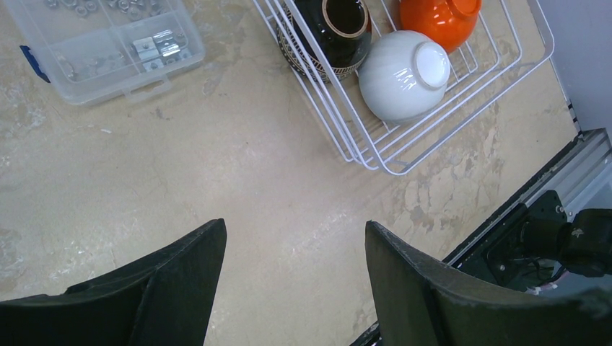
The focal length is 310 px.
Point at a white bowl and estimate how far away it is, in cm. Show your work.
Position in the image: (404, 70)
Opposite edges: (380, 118), (427, 38)
Apparent size = sqrt((427 - 380)^2 + (118 - 38)^2) = 93 px
Physical size ≈ 10.5 cm
Distance = focal length * physical size / apparent size = 310 * 10.5 / 93 = 35.0 cm
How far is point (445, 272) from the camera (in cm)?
8.5
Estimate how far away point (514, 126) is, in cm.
53.1
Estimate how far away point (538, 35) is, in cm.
55.7
